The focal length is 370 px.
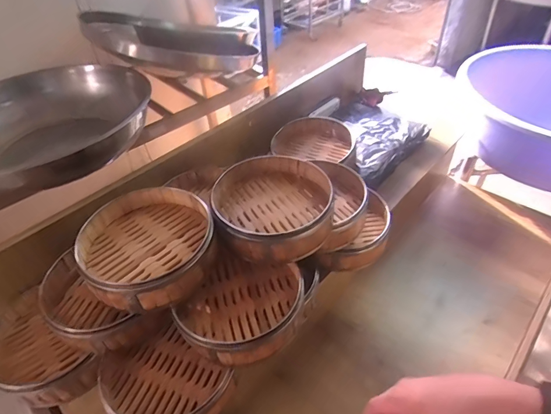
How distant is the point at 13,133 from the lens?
2.674 feet

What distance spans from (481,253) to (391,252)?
264 mm

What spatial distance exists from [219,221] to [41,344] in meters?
0.39

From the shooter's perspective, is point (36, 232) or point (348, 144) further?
point (348, 144)

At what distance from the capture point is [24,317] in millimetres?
683

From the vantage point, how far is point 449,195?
4.016 feet

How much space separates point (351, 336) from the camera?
0.89 meters

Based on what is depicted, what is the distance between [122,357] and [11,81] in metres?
0.69

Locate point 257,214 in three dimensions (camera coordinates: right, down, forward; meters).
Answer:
(-0.032, 0.013, 0.662)

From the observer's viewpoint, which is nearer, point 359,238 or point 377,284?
point 359,238

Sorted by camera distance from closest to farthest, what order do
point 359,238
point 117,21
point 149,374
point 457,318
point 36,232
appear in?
point 149,374 → point 36,232 → point 359,238 → point 457,318 → point 117,21

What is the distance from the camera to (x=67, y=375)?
59.5 centimetres

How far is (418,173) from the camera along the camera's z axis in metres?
1.02

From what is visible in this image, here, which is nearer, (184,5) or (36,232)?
(36,232)

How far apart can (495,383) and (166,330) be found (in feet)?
1.58

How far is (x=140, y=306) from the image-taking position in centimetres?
54.6

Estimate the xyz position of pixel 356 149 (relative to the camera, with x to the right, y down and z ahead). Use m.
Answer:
(0.218, -0.155, 1.008)

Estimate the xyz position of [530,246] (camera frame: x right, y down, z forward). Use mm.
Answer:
(739, 114, 1080)

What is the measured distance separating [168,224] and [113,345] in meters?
0.21

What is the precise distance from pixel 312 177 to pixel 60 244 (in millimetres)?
508

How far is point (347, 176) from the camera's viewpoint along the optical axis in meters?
0.81

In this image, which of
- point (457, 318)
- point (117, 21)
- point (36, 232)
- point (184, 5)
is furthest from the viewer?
point (184, 5)

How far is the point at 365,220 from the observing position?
0.83 m
